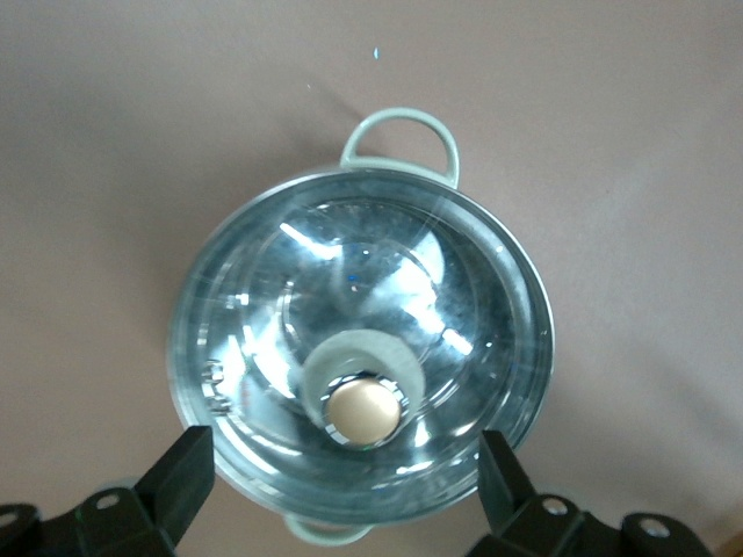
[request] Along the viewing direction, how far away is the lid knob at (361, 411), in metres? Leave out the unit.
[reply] 0.219
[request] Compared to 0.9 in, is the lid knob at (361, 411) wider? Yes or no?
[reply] Yes.
